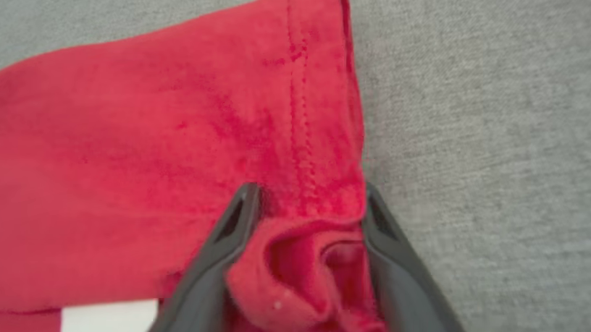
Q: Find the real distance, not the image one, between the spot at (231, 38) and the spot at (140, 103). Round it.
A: about 4 cm
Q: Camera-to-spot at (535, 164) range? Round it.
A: about 9 cm
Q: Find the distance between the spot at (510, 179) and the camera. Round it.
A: about 9 cm
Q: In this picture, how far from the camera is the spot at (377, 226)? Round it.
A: about 9 cm
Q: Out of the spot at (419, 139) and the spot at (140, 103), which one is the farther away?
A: the spot at (140, 103)
